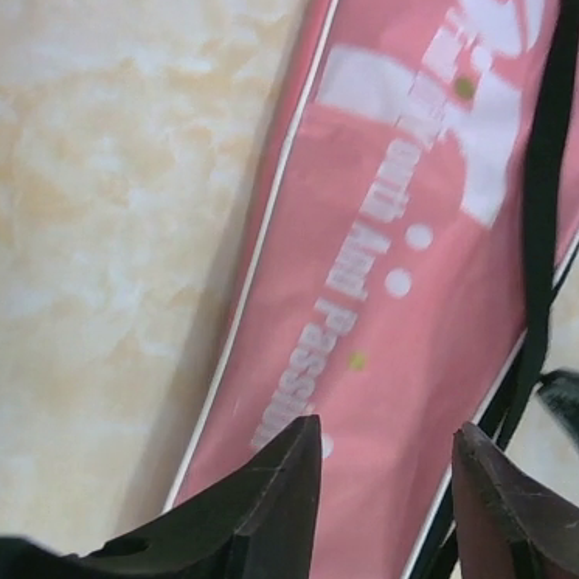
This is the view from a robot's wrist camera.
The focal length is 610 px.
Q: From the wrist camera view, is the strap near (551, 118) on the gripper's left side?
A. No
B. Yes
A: A.
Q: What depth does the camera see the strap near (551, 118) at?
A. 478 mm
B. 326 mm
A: B.
